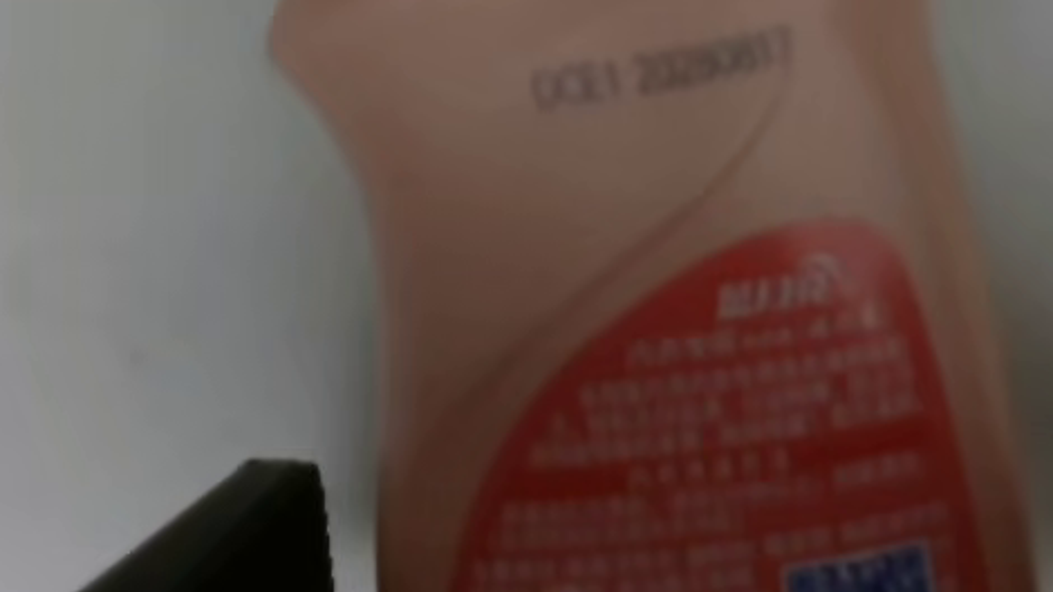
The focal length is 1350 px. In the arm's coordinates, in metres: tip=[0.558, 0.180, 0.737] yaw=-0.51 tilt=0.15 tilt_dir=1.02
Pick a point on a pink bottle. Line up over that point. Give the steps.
Pink bottle: at (601, 30)
Spot straight below the gripper: (751, 500)
Offset right in the picture ≈ -0.011 m
Offset up in the picture ≈ 0.046 m
Picture right, in the arm's axes = (cos(yaw), sin(yaw)) = (cos(-0.51), sin(-0.51)) = (0.873, -0.488)
Picture up, in the arm's axes = (-sin(yaw), cos(yaw)) = (0.488, 0.873)
Move = offset right × picture right + offset up × picture up = -0.011 × (0.873, -0.488) + 0.046 × (0.488, 0.873) = (0.013, 0.046) m
Target = tip + move = (0.558, 0.180) + (0.013, 0.046) = (0.571, 0.226) m
Distance to move = √(0.013² + 0.046²) = 0.048 m
Lined up before the move (within 0.02 m)? 0.048 ≥ 0.02, so no
